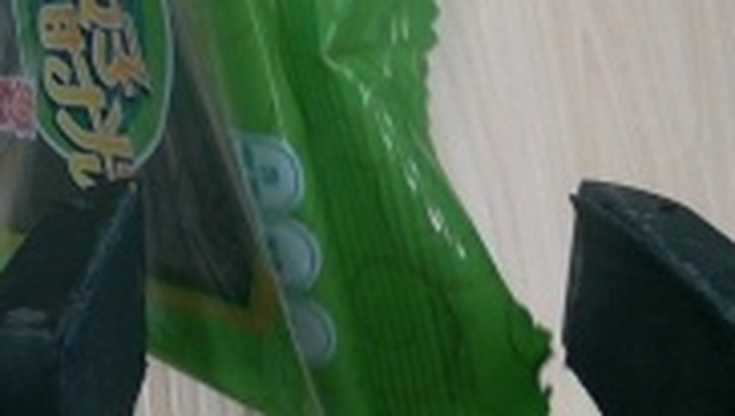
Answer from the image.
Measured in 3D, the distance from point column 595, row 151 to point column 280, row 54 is 0.339 metres.
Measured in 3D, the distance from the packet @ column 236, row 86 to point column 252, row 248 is 0.027 metres.
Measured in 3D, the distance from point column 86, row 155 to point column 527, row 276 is 0.275 metres.
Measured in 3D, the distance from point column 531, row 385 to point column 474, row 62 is 0.309 metres.
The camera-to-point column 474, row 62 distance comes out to 0.392 metres.
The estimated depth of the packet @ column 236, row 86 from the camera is 0.090 metres.
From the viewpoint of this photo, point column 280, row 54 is 0.089 metres away.
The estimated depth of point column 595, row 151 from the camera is 0.409 metres.
